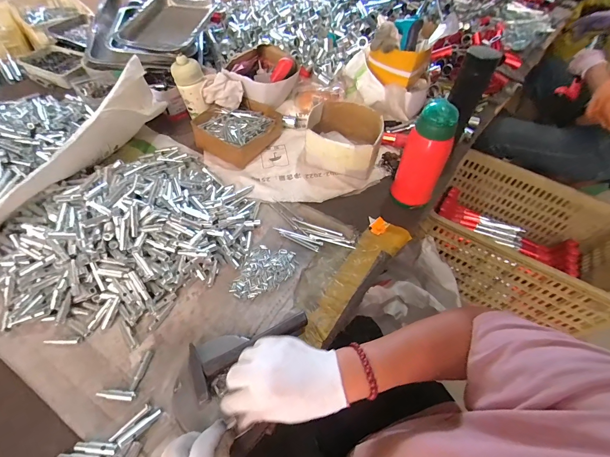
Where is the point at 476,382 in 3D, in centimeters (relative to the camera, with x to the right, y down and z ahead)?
(19.6, 17.6, 33.4)

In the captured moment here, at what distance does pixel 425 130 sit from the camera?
0.503 meters

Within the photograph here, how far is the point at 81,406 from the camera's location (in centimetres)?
38.3

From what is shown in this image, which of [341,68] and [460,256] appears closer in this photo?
[341,68]

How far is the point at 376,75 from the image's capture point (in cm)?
72.8

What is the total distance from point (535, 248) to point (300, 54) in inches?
46.31

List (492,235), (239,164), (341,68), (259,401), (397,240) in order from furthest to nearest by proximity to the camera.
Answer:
(492,235) > (341,68) > (239,164) > (397,240) > (259,401)

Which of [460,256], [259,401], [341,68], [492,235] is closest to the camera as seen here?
[259,401]

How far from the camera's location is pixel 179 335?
44.3cm

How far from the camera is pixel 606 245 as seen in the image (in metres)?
1.239

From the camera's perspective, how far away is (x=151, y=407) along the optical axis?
0.386m

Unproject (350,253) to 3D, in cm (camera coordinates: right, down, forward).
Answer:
(8.6, 4.7, 54.7)

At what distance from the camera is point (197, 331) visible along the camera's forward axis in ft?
1.464

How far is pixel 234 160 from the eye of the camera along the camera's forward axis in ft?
2.179

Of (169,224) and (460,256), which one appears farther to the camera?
(460,256)

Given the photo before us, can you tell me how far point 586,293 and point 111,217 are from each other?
119.2 centimetres

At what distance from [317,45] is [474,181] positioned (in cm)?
87.8

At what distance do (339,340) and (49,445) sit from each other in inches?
29.27

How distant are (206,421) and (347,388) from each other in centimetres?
18.2

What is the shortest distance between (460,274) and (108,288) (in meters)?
1.121

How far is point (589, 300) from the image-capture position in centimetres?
85.2

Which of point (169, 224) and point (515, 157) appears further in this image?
point (515, 157)

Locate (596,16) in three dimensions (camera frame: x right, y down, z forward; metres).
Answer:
(1.180, -0.863, 1.182)
